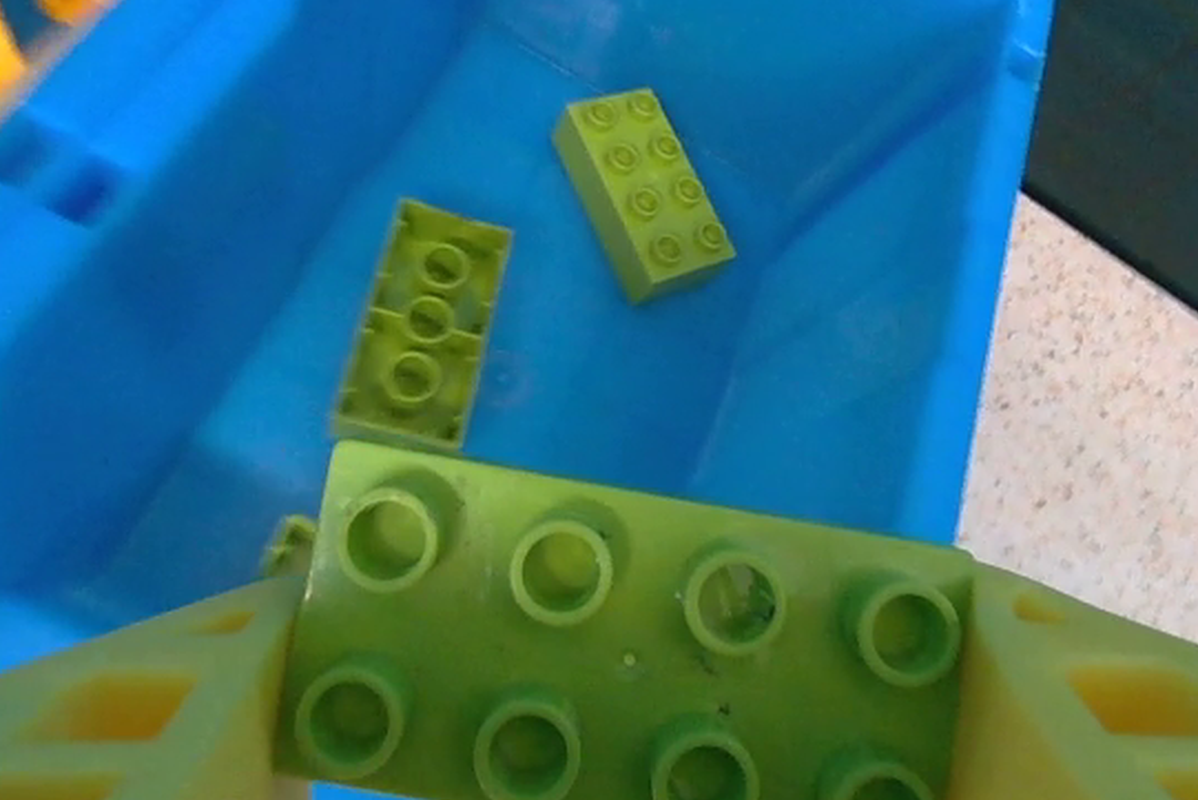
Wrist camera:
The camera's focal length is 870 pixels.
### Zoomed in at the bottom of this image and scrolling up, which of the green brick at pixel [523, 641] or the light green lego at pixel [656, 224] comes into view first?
The green brick

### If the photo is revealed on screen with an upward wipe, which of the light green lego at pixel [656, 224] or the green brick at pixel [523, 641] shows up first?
The green brick

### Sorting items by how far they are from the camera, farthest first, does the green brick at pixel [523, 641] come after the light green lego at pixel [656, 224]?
Yes

